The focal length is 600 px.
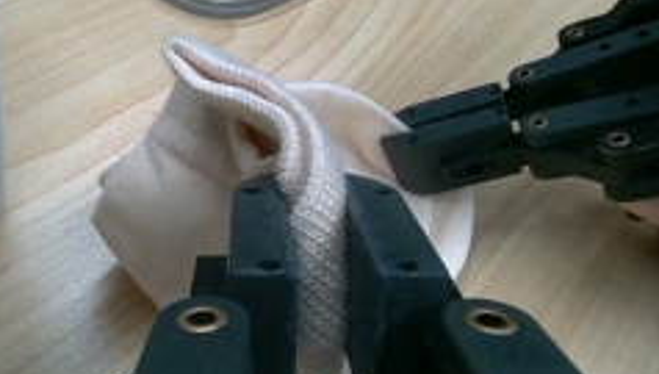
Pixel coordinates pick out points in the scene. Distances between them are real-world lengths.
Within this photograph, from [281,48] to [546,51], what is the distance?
13.7 cm

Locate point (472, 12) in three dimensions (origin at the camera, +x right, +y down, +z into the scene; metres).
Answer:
(0.068, -0.084, 0.303)

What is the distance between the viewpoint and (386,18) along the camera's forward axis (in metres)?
0.278

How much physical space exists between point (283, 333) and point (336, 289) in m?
0.019

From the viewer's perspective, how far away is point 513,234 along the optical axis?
22.4 centimetres

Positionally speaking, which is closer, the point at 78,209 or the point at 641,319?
the point at 78,209

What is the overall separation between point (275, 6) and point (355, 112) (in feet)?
0.306

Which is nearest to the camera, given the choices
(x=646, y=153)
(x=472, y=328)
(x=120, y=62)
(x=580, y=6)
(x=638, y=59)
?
(x=472, y=328)

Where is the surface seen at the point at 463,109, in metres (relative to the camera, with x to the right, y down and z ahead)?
(0.041, -0.024, 0.194)

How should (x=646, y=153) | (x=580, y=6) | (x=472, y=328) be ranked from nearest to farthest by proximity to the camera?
1. (x=472, y=328)
2. (x=646, y=153)
3. (x=580, y=6)

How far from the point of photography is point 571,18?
32.9 cm

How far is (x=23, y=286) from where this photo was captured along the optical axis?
0.503 feet

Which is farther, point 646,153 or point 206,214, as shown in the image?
point 646,153

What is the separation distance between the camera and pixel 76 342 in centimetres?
15.0

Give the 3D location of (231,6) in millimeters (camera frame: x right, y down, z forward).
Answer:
(-41, -73, 243)

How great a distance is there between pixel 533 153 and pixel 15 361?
0.494ft

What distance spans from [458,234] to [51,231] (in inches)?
5.02

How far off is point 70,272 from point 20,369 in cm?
2.9

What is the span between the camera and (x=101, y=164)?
0.183m

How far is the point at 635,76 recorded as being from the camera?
7.57 inches

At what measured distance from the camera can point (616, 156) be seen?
0.161 meters

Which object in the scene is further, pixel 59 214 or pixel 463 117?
pixel 463 117

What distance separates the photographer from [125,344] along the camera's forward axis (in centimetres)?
15.4
